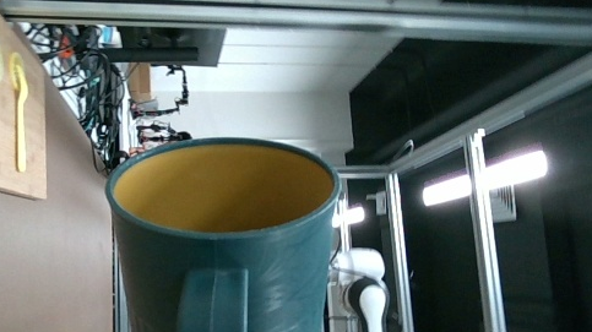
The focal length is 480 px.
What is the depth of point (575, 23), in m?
0.82
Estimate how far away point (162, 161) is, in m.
0.18
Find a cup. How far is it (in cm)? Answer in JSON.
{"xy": [223, 219], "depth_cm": 20.2}
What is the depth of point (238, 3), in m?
0.71
